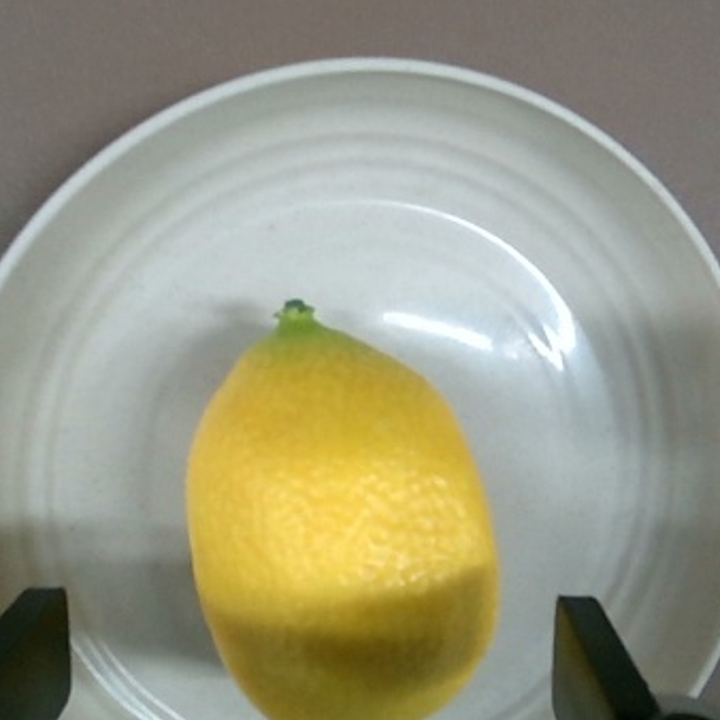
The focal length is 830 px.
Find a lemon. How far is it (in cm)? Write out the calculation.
Location: (341, 535)
Edges: (192, 446), (490, 645)
Apparent size = √((490 − 192)² + (645 − 446)²) = 358 px
True size ≈ 7.0 cm
Distance from the camera = focal length × true size / apparent size = 830 × 7.0 / 358 = 16.2 cm
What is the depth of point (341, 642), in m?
0.147
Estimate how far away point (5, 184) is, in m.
0.191
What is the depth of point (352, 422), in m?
0.156
